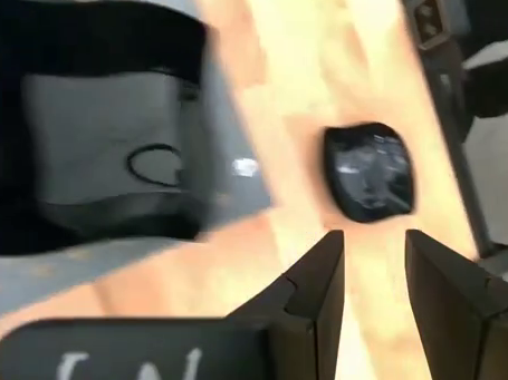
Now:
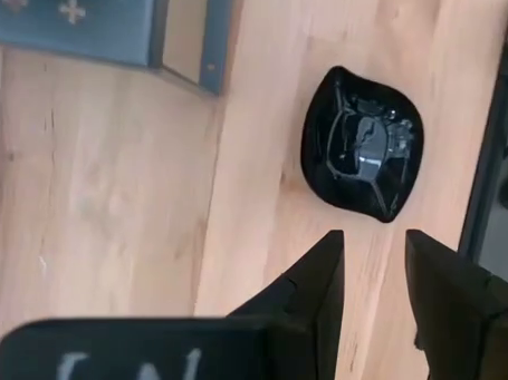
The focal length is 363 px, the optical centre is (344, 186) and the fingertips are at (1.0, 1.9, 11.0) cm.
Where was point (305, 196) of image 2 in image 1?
[347, 228]
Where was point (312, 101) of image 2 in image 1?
[323, 162]
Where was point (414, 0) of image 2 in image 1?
[344, 53]
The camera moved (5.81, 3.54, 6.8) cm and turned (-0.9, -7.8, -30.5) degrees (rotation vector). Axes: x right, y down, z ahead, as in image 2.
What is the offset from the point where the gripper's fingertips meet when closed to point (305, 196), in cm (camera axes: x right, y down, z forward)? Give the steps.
Same point in image 1: (347, 228)
Lens distortion: small
With the camera's turn undone = (347, 228) rotated by (0.9, 7.8, 30.5) degrees = (374, 231)
Disparity in x = 374 - 305 = 69 px
Pixels from centre = 374 - 344 = 30 px
Depth = (focal length * move right - pixels from centre * move ahead) / disparity = (363 * 5.81 - 30 * 6.8) / 69 = (2109.03 - 204) / 69 = 1905.03 / 69 = 27.6 cm
Right of the camera = (x - centre x) * depth / focal length = (305 - 344) * 27.6 / 363 = -3.0 cm
Down from the camera = (y - centre y) * depth / focal length = (196 - 186) * 27.6 / 363 = 0.8 cm
From the fingertips = (right, down, depth) - fingertips = (-3.0, 0.8, 27.6) - (1.0, 1.9, 11.0) = (-4.0, -1.1, 16.6) cm
Between the fingers? no
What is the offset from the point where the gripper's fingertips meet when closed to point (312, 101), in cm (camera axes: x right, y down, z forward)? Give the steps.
Same point in image 1: (323, 162)
Lens distortion: small
With the camera's turn undone = (323, 162) rotated by (0.9, 7.8, 30.5) degrees = (387, 162)
Disparity in x = 387 - 312 = 75 px
Pixels from centre = 387 - 344 = 43 px
Depth = (focal length * move right - pixels from centre * move ahead) / disparity = (363 * 5.81 - 43 * 6.8) / 75 = (2109.03 - 292.4) / 75 = 1816.63 / 75 = 24.2 cm
Right of the camera = (x - centre x) * depth / focal length = (312 - 344) * 24.2 / 363 = -2.1 cm
Down from the camera = (y - centre y) * depth / focal length = (101 - 186) * 24.2 / 363 = -5.7 cm
From the fingertips = (right, down, depth) - fingertips = (-2.1, -5.7, 24.2) - (1.0, 1.9, 11.0) = (-3.1, -7.6, 13.2) cm
Between the fingers? no
